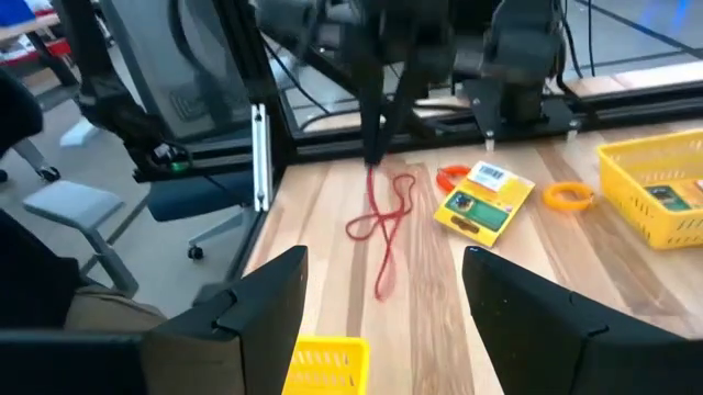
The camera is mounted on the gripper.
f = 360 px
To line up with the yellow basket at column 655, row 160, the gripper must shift right.
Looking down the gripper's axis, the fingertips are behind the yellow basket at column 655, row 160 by 0.267 m.
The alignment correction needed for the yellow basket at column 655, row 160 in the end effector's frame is 0.308 m right and 0.037 m down.
